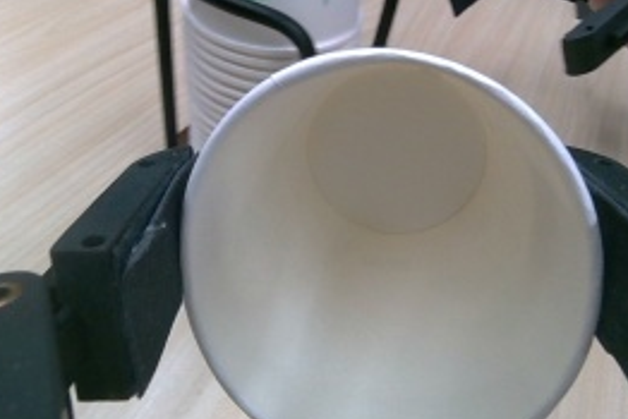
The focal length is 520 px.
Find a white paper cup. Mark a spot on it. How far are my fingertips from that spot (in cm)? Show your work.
Where the fingertips would meet: at (363, 180), depth ≈ 11.4 cm
White paper cup: at (391, 245), depth ≈ 13.0 cm
Ahead = object depth - fingertip depth = 13.0 - 11.4 = 1.6 cm
Right of the fingertips ≈ 0.8 cm
Down from the fingertips ≈ 1.7 cm
Distance = √(ahead² + right² + down²) = √(1.6² + 0.8² + 1.7²) = 2.5 cm
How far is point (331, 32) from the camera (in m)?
0.19
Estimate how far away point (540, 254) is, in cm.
9.1
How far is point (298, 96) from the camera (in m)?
0.10
